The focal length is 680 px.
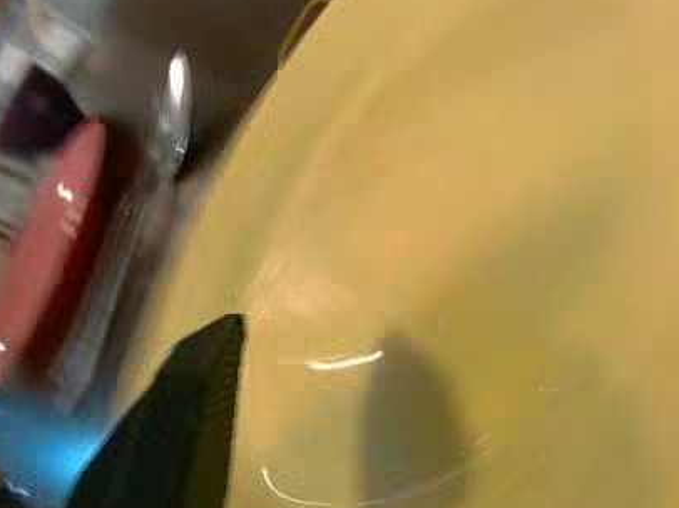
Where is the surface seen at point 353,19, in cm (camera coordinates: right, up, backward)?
(0.4, 6.5, -18.5)

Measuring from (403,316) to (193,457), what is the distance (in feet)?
0.253

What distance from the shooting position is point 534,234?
4.86 inches

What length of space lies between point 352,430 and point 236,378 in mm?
50

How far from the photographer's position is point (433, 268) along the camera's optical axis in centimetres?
14.7

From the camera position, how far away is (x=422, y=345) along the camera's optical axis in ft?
0.455

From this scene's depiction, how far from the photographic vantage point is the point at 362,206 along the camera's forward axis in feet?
0.580

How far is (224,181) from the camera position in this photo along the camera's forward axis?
0.197 meters

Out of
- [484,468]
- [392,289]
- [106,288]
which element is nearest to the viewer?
[484,468]

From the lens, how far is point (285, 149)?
0.195 meters

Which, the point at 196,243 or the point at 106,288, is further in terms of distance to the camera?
the point at 106,288

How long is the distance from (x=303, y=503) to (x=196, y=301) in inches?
3.29

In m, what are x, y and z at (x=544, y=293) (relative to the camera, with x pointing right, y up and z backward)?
(0.035, -0.007, -0.115)

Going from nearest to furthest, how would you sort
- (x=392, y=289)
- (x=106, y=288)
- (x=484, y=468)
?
(x=484, y=468)
(x=392, y=289)
(x=106, y=288)

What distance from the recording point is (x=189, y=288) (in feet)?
0.660

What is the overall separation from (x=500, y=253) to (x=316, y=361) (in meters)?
0.053

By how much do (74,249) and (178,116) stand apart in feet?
0.423

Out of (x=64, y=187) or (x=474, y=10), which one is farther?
(x=64, y=187)

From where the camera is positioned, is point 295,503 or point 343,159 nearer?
point 295,503

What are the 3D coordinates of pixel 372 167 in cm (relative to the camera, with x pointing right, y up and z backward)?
(0.9, 2.3, -17.9)

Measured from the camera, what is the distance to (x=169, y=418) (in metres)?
0.081

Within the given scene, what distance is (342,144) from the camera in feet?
0.622
